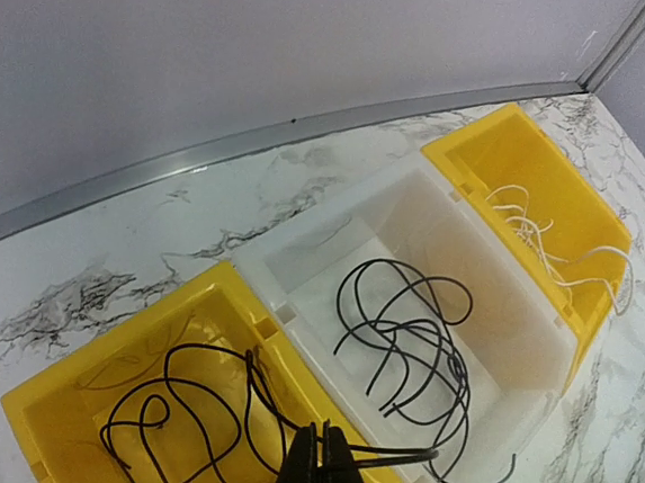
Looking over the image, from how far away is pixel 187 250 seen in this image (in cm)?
23.6

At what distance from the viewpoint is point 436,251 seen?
21.7 cm

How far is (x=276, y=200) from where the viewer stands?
26.5 centimetres

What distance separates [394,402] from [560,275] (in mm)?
168

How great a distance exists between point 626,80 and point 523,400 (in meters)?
0.589

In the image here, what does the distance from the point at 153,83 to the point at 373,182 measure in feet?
0.509

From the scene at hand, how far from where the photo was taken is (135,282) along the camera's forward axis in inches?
8.63

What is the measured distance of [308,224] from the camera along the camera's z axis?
170 mm

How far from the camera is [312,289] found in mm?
237

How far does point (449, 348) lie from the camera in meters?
0.236

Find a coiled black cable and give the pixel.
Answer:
(411,339)

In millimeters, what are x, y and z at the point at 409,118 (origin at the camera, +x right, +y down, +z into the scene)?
(81, -114, 335)

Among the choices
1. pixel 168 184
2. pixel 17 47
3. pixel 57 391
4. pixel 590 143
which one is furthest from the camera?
pixel 590 143

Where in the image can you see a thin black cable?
(218, 418)

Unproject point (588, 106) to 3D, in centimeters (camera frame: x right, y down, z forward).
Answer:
(39.6, -20.2, 44.8)

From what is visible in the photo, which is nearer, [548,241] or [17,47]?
[17,47]

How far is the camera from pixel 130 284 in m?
0.217

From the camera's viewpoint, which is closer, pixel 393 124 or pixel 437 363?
pixel 437 363

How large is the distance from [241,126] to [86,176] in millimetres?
130
